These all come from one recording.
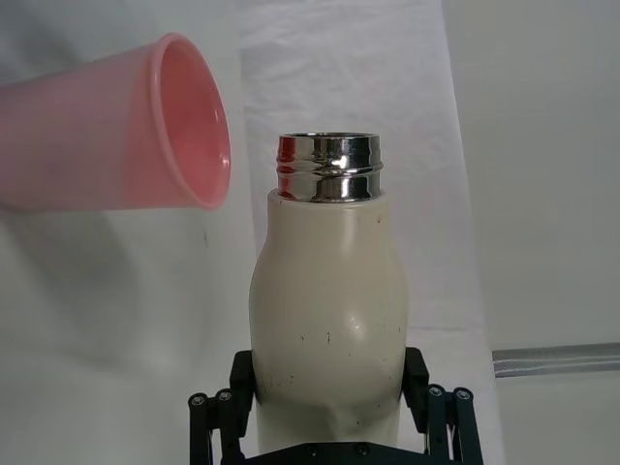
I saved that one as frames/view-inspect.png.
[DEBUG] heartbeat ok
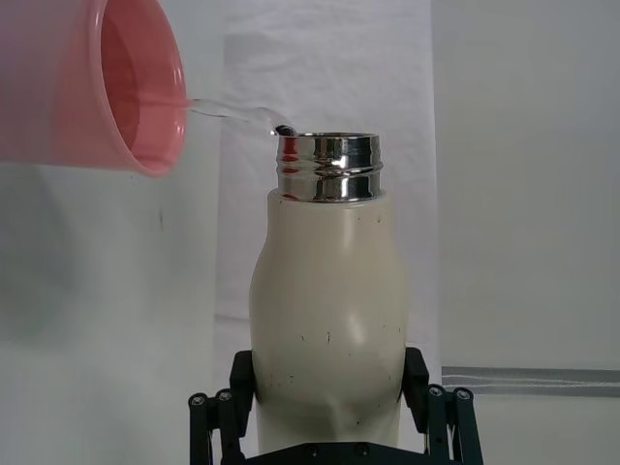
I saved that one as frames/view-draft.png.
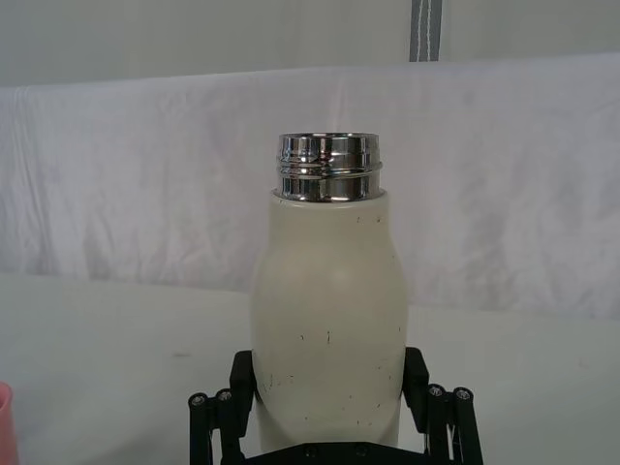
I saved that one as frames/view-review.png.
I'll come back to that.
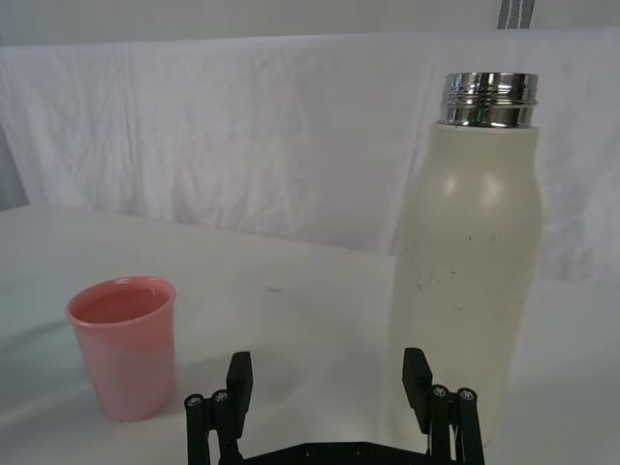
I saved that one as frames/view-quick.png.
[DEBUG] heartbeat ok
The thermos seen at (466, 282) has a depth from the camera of 175mm.
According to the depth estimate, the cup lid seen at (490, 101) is 164mm from the camera.
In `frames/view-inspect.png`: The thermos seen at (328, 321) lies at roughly 129mm from the camera.
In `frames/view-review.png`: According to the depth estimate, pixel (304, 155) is 125mm from the camera.
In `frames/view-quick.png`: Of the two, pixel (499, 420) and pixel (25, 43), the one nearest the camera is pixel (499, 420).
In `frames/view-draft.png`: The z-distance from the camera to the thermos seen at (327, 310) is 128mm.
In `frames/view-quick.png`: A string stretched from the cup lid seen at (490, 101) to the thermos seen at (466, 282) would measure 81mm.
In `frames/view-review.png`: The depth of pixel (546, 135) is 466mm.
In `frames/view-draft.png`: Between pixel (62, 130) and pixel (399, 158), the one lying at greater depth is pixel (399, 158).
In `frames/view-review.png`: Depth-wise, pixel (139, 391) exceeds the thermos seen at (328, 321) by 224mm.
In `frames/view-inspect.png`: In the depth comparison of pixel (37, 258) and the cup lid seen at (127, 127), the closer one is the cup lid seen at (127, 127).
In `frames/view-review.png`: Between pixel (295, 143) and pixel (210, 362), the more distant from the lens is pixel (210, 362).
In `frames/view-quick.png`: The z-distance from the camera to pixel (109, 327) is 229mm.
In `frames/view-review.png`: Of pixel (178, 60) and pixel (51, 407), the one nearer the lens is pixel (51, 407).
